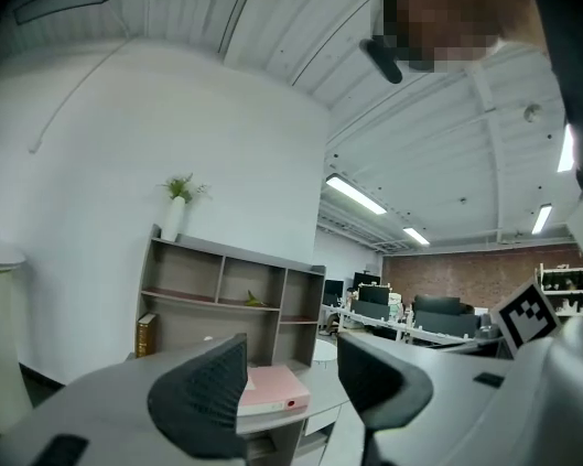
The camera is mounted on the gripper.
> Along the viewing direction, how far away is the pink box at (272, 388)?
It's about 46.2 centimeters away.
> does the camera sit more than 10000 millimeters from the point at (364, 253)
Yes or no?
no
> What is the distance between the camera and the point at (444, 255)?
It's 360.4 centimeters away.
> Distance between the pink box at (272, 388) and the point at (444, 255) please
Close to 535.5 centimeters.
